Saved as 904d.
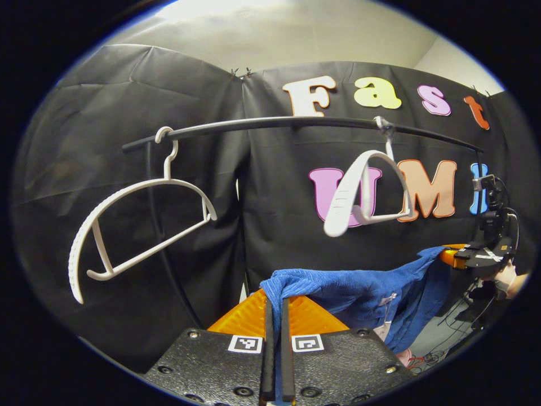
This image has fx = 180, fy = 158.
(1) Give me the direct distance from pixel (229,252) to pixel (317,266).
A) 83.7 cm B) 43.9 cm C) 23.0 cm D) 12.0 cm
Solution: B
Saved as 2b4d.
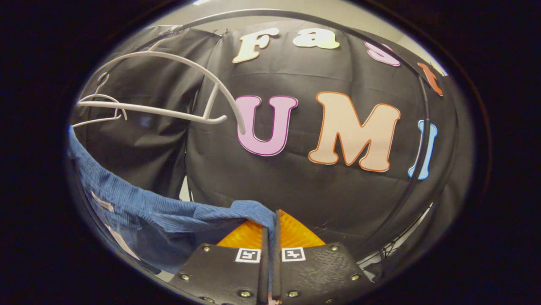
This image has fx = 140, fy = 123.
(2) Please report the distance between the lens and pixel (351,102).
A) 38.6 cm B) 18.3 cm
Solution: A
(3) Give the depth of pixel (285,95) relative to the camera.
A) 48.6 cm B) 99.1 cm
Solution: A
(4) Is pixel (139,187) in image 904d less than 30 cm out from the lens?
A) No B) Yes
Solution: B
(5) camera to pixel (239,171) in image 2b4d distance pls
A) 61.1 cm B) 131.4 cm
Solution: A
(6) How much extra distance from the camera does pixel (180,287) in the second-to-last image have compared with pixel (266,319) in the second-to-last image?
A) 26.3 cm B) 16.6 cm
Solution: B
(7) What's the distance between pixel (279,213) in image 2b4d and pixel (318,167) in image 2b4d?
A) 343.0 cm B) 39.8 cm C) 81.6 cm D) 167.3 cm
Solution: B
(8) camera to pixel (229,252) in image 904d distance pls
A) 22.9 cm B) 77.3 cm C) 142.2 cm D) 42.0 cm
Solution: B
